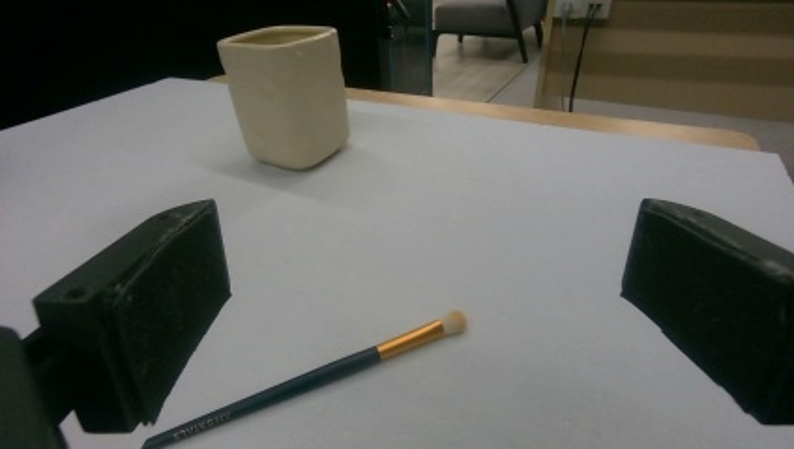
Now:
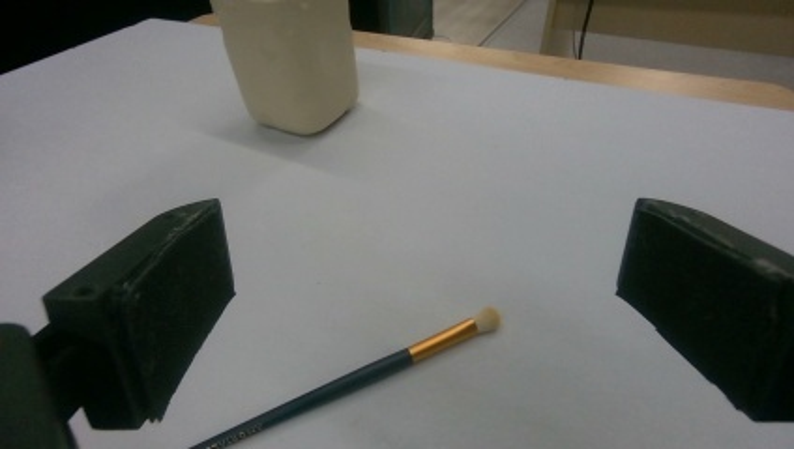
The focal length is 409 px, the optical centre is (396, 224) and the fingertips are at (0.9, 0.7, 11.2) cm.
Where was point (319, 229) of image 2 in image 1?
[305, 247]
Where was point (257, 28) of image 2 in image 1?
[258, 72]
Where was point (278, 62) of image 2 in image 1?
[275, 101]
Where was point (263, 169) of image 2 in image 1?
[257, 198]
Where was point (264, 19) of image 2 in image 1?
[264, 64]
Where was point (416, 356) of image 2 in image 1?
[384, 354]
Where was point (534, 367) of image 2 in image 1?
[498, 365]
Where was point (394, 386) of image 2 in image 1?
[361, 381]
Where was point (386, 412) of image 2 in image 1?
[351, 405]
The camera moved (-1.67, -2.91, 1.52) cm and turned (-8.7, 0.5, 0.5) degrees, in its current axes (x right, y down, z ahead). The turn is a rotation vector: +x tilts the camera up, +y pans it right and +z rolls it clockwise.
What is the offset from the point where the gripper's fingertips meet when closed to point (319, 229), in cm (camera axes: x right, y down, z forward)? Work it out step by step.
Match in image 1: (305, 247)
Lens distortion: small
Corrected for the turn = (305, 247) rotated by (8.7, -0.5, -0.5) degrees = (301, 186)
Disparity in y = 186 - 229 = -43 px
Pixels from centre = 186 - 224 = -38 px
Depth = (focal length · move down - pixels from centre · move ahead) / disparity = (409 · (-2.91) - (-38) · 1.52) / (-43) = (-1190.19 - (-57.76)) / (-43) = -1132.43 / (-43) = 26.3 cm
Right of the camera = (x - centre x) · depth / focal length = (319 - 396) · 26.3 / 409 = -5.0 cm
Down from the camera = (y - centre y) · depth / focal length = (229 - 224) · 26.3 / 409 = 0.3 cm
From the fingertips = (right, down, depth) - fingertips = (-5.0, 0.3, 26.3) - (0.9, 0.7, 11.2) = (-5.9, -0.4, 15.1) cm
Would closing now pinch that exact spot? no
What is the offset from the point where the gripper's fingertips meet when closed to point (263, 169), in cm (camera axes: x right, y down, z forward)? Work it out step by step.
Match in image 1: (257, 198)
Lens distortion: small
Corrected for the turn = (257, 198) rotated by (8.7, -0.5, -0.5) degrees = (249, 136)
Disparity in y = 136 - 169 = -33 px
Pixels from centre = 136 - 224 = -88 px
Depth = (focal length · move down - pixels from centre · move ahead) / disparity = (409 · (-2.91) - (-88) · 1.52) / (-33) = (-1190.19 - (-133.76)) / (-33) = -1056.43 / (-33) = 32.0 cm
Right of the camera = (x - centre x) · depth / focal length = (263 - 396) · 32.0 / 409 = -10.4 cm
Down from the camera = (y - centre y) · depth / focal length = (169 - 224) · 32.0 / 409 = -4.3 cm
From the fingertips = (right, down, depth) - fingertips = (-10.4, -4.3, 32.0) - (0.9, 0.7, 11.2) = (-11.3, -5.0, 20.8) cm
Would closing now pinch that exact spot? no
